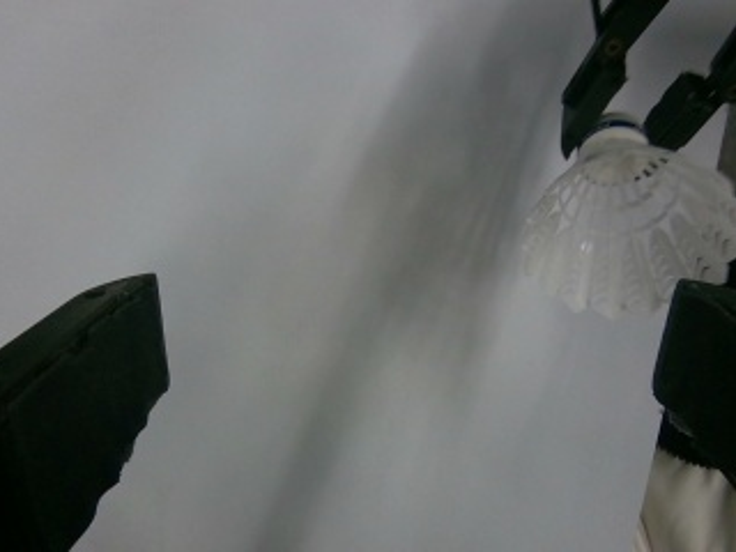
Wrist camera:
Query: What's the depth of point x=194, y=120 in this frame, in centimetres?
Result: 29.6 centimetres.
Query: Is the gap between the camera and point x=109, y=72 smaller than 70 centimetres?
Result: yes
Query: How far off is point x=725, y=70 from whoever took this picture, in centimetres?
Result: The camera is 17.6 centimetres from point x=725, y=70.
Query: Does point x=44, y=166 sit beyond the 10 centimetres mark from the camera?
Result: yes
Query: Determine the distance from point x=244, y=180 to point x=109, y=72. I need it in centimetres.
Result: Straight line: 11.4 centimetres.
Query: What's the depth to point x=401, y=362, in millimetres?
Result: I'd say 261 millimetres.
